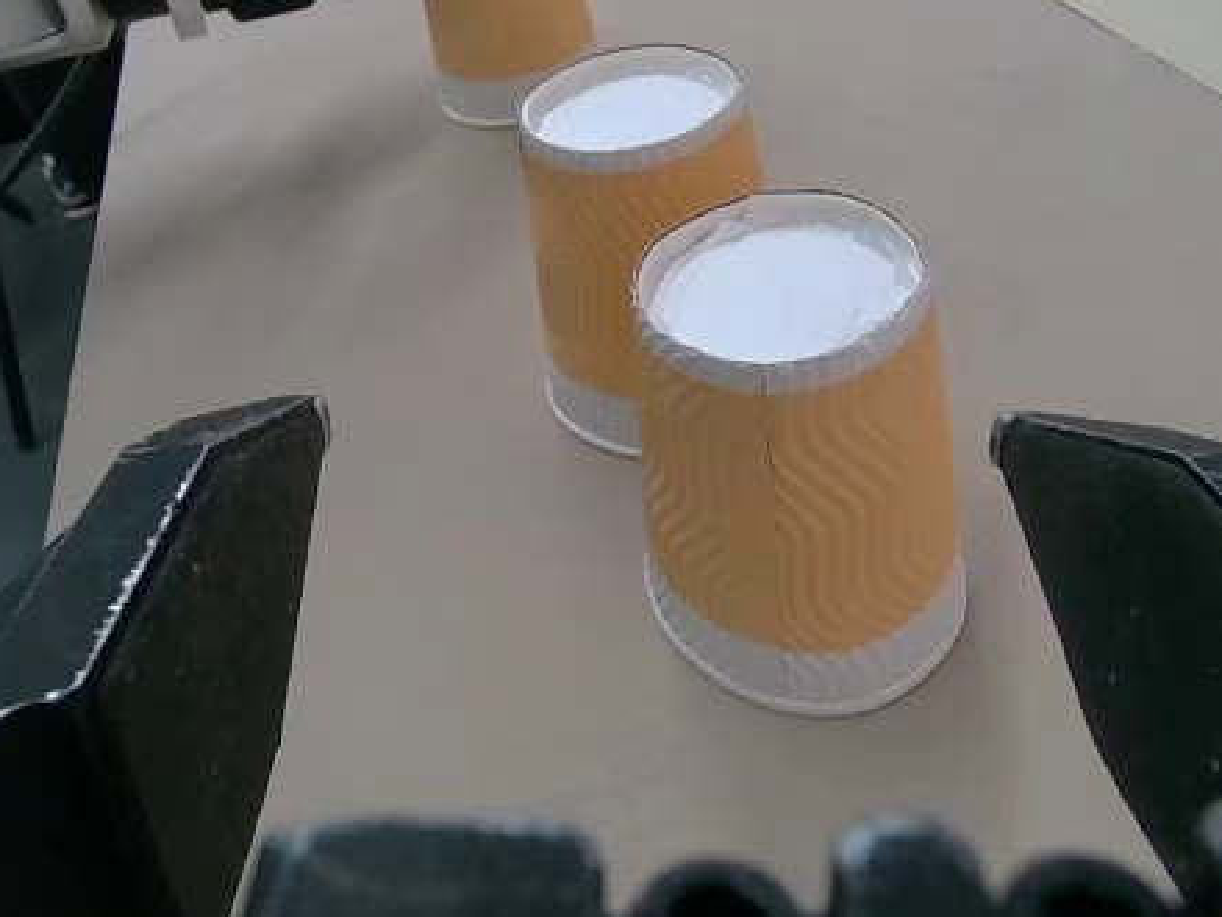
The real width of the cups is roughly 5.7 centimeters.
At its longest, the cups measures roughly 10.4 centimeters.
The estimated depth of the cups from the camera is 18.7 centimeters.
